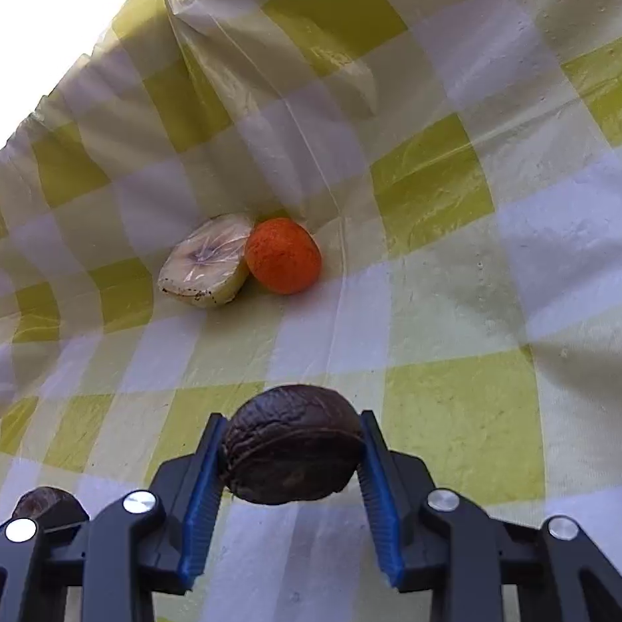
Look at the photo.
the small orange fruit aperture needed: 0.035 m.
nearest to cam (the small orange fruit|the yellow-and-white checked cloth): The yellow-and-white checked cloth.
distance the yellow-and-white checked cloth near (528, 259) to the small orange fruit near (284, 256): 0.111 m.
